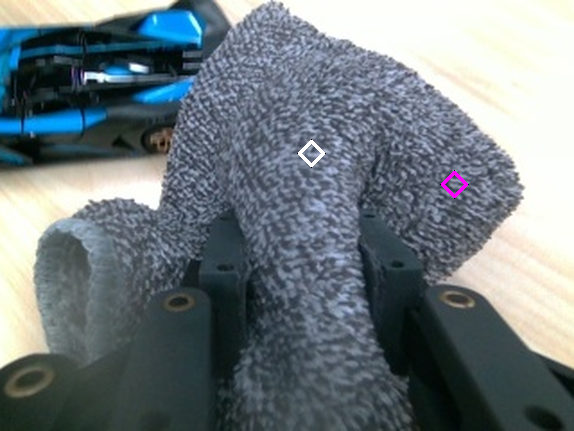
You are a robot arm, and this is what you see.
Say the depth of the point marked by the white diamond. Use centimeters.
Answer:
8.3 cm
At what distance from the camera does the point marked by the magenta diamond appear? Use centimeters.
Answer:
10.0 cm
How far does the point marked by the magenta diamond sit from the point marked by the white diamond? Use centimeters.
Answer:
4.0 cm
